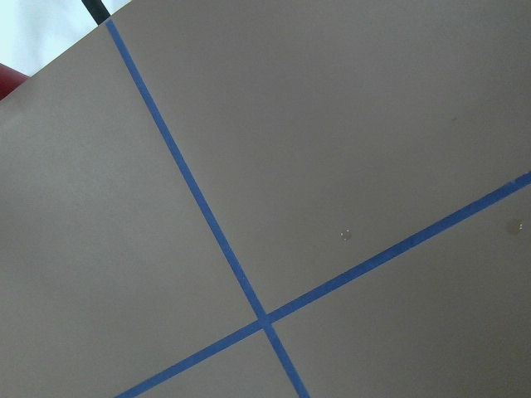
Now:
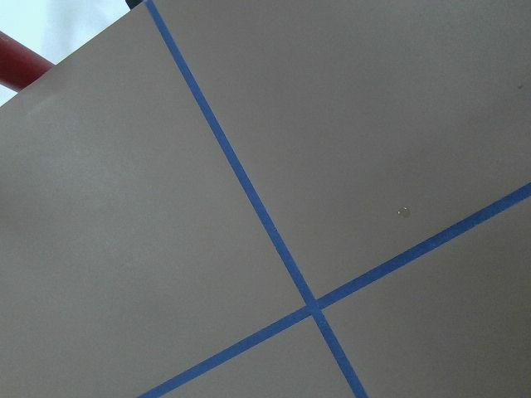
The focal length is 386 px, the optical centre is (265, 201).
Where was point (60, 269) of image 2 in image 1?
[33, 282]
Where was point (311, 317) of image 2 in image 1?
[262, 330]
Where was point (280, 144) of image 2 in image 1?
[234, 168]
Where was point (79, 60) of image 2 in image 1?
[44, 80]
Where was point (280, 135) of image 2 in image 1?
[234, 159]
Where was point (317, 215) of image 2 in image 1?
[268, 236]
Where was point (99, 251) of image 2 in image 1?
[69, 267]
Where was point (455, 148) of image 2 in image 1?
[393, 175]
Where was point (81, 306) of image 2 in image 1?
[55, 317]
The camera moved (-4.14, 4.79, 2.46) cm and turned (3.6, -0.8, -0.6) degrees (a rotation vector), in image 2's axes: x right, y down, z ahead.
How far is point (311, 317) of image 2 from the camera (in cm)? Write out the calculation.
In image 1: (262, 330)
Lens distortion: small
Corrected for the turn = (262, 330) rotated by (-3.6, 0.8, 0.6) degrees = (266, 358)
Shift in x = 266 − 311 = -45 px
Pixels from centre = 266 − 265 = 1 px
Depth = (focal length × move right − pixels from centre × move ahead) / shift = (386 × (-4.14) − 1 × 2.46) / (-45) = (-1598.04 − 2.46) / (-45) = -1600.5 / (-45) = 35.6 cm
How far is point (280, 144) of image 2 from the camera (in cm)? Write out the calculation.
In image 1: (234, 168)
Lens distortion: small
Corrected for the turn = (234, 168) rotated by (-3.6, 0.8, 0.6) degrees = (240, 192)
Shift in y = 192 − 144 = 48 px
Pixels from centre = 192 − 201 = -9 px
Depth = (focal length × move down − pixels from centre × move ahead) / shift = (386 × 4.79 − (-9) × 2.46) / 48 = (1848.94 − (-22.14)) / 48 = 1871.08 / 48 = 39.0 cm
